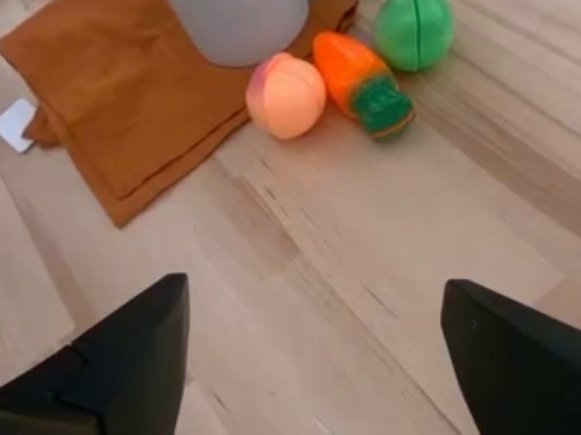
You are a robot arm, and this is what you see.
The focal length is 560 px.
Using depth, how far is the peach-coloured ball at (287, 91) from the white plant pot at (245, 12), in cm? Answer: 7.3 cm
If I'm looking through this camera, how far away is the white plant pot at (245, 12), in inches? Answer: 14.5 in
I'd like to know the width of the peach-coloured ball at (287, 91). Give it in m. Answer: 0.049 m
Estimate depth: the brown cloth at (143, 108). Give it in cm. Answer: 41.8 cm
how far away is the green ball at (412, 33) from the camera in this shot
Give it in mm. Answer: 334 mm
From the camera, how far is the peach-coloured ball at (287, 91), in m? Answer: 0.336 m
